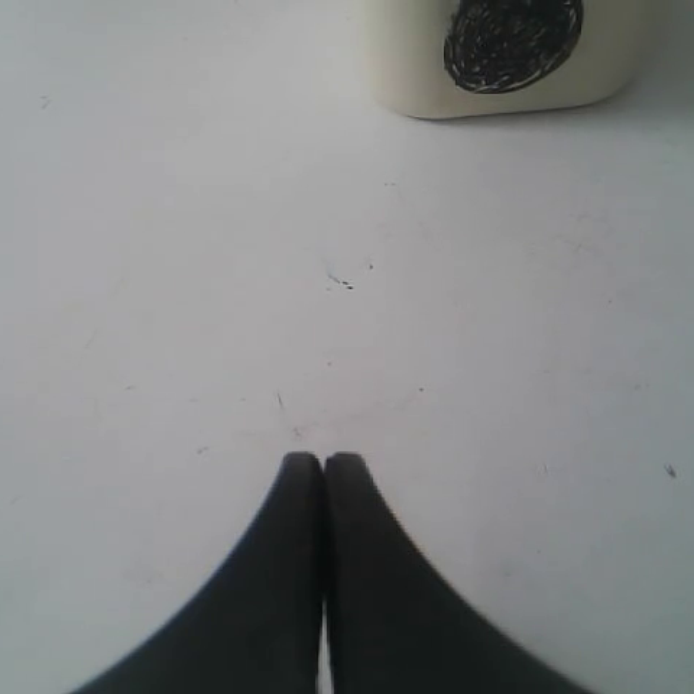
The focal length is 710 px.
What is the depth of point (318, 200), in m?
0.369
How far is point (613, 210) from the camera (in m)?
0.348
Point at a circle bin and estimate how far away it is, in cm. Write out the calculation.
Pixel: (511, 49)
Edges: (366, 59), (639, 59)
Apparent span = 639 - 366 = 273 px
Actual span ~ 14.8 cm
Depth = focal length * actual span / apparent span = 710 * 14.8 / 273 = 38.5 cm
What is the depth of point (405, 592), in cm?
7.7
